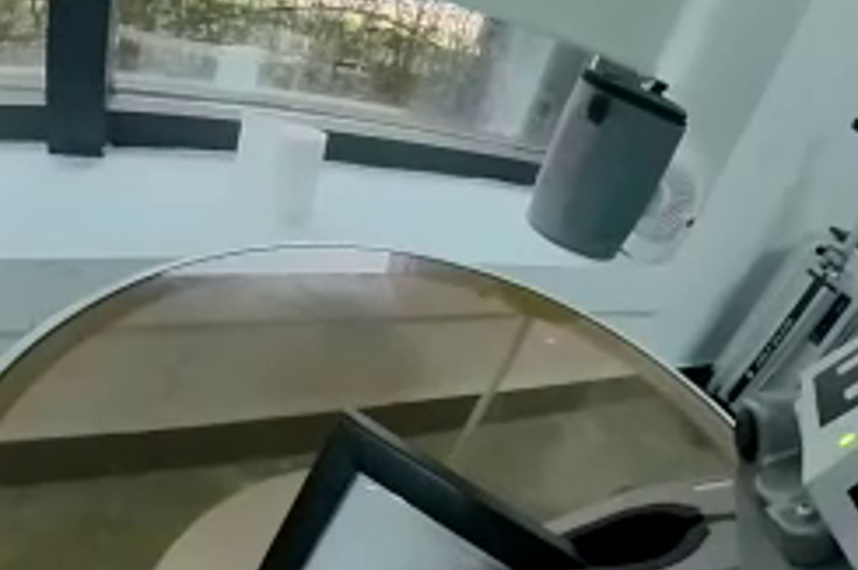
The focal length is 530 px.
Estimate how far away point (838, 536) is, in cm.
9.0
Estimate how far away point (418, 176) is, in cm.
96.0
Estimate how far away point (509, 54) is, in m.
1.04
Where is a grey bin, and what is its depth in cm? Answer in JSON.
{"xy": [618, 134], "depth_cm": 79.6}
